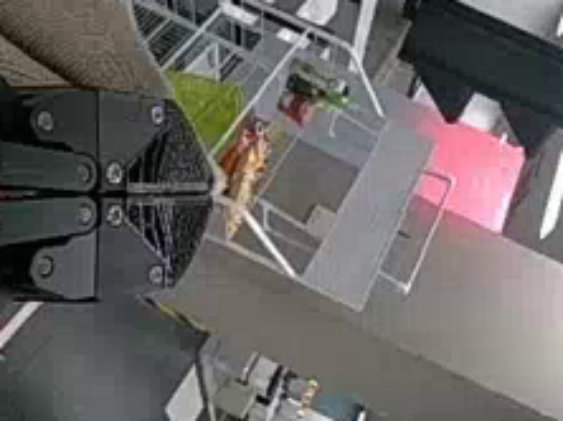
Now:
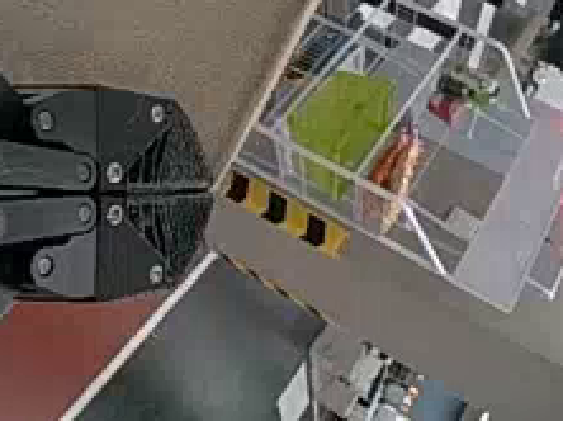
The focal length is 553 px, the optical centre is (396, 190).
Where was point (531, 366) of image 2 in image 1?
[394, 357]
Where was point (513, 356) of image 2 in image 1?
[377, 348]
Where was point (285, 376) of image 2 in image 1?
[173, 382]
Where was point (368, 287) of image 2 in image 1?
[232, 290]
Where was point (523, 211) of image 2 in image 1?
[374, 209]
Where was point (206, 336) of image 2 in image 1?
[70, 350]
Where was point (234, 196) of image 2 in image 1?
hidden
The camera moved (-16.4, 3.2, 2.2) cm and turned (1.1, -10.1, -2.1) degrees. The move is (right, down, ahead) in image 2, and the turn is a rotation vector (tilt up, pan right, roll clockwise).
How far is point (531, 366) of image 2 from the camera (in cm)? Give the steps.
Match in image 1: (394, 357)
Lens distortion: small
Corrected for the turn = (394, 357) rotated by (-1.1, 10.1, 2.1) degrees = (486, 373)
Shift in x = 486 - 531 = -45 px
Pixels from centre = 486 - 396 = 90 px
Depth = (focal length * move right - pixels from centre * move ahead) / shift = (553 * (-16.4) - 90 * 2.2) / (-45) = (-9069.2 - 198) / (-45) = -9267.2 / (-45) = 205.9 cm
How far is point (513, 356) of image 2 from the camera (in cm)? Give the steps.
Match in image 1: (377, 348)
Lens distortion: small
Corrected for the turn = (377, 348) rotated by (-1.1, 10.1, 2.1) degrees = (469, 362)
Shift in x = 469 - 513 = -44 px
Pixels from centre = 469 - 396 = 73 px
Depth = (focal length * move right - pixels from centre * move ahead) / shift = (553 * (-16.4) - 73 * 2.2) / (-44) = (-9069.2 - 160.6) / (-44) = -9229.8 / (-44) = 209.8 cm
